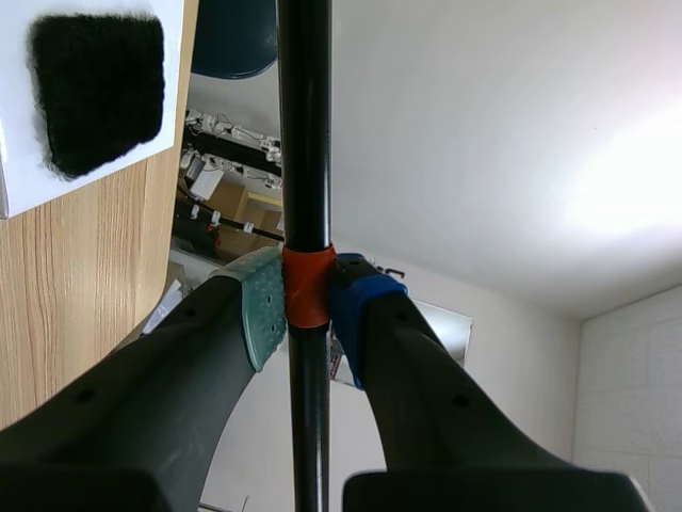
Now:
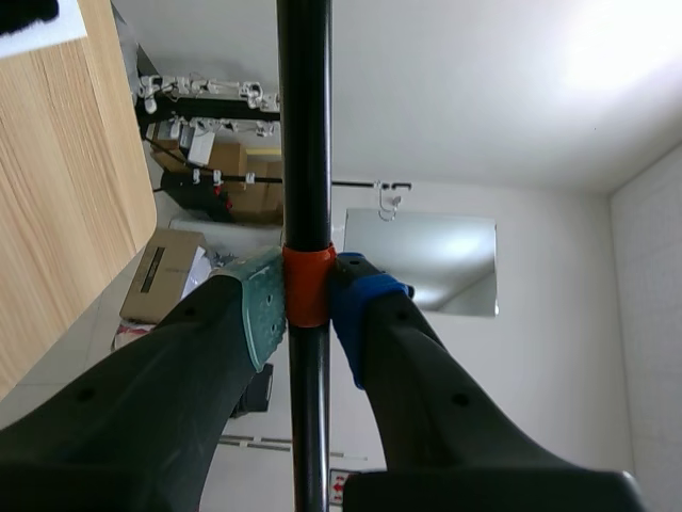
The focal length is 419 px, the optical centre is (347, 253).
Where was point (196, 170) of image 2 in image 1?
[196, 205]
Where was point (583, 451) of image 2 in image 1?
out of view
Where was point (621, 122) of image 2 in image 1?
[609, 261]
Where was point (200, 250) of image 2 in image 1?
[177, 283]
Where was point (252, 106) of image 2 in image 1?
[269, 159]
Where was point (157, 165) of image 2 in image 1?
hidden
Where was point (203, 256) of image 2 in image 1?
[177, 289]
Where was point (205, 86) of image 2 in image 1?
[229, 130]
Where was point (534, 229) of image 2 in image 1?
[507, 338]
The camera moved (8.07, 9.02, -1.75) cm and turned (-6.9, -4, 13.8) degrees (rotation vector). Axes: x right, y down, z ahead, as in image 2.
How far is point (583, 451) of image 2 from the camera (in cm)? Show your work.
Match in image 1: out of view, so can't triangulate
Depth by eye: about 221.0 cm
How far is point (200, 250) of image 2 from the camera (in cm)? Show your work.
Match in image 1: (177, 283)
Lens distortion: small
With the camera's turn undone = (177, 283) rotated by (6.9, 4, -13.8) degrees = (217, 268)
Parallax in y = 268 - 250 = 18 px
Pixels from centre = 268 - 253 = 15 px
Depth = (focal length * move down - pixels from centre * move ahead) / parallax = (419 * 9.02 - 15 * (-1.75)) / 18 = (3779.38 - (-26.25)) / 18 = 3805.63 / 18 = 211.4 cm
